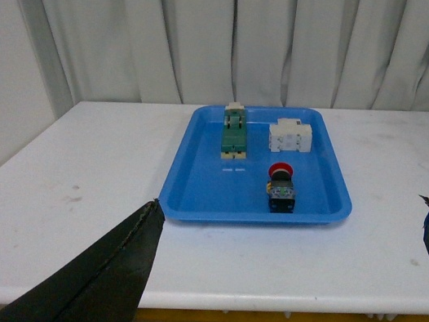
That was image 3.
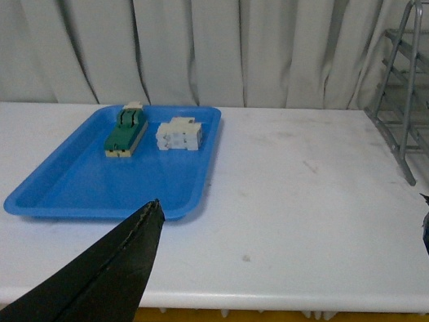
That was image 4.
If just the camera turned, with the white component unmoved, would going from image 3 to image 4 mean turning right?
Yes.

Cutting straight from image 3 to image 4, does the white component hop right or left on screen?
Left.

